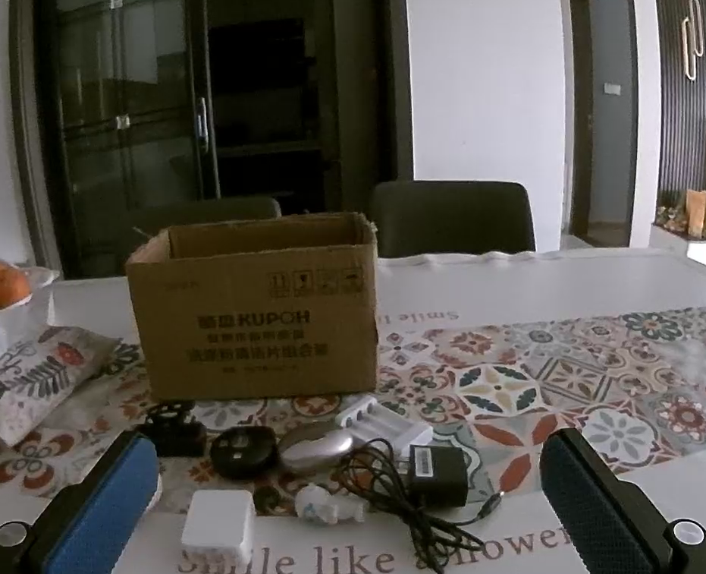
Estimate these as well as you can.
The range from the camera to point (x=696, y=253) is 211 cm.
Along the camera's viewing axis, point (x=660, y=38) is 206 cm out.
distance from point (x=83, y=98) to point (x=531, y=347) is roughly 184 cm
The 3D distance between point (x=517, y=339) and point (x=696, y=253) comes to 235 cm.
Between point (x=556, y=247) and point (x=205, y=106), the distance is 145 cm.
Point (x=556, y=247) is at a depth of 174 cm.
The distance between the lens and point (x=205, y=106) is 158 cm.
